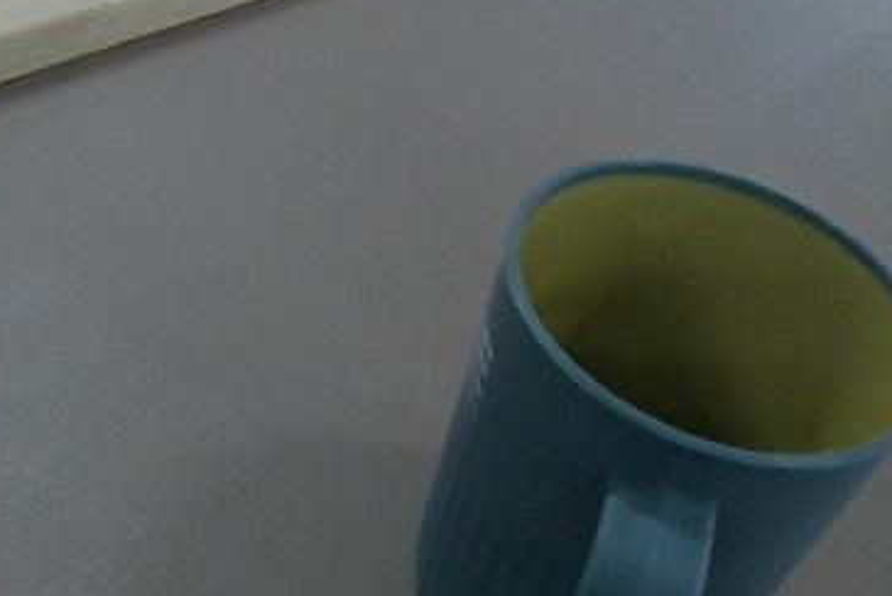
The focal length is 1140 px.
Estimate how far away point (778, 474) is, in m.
0.181
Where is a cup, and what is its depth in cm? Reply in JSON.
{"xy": [672, 452], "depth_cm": 18.0}
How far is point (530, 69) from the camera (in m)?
0.444
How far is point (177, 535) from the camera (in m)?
0.268
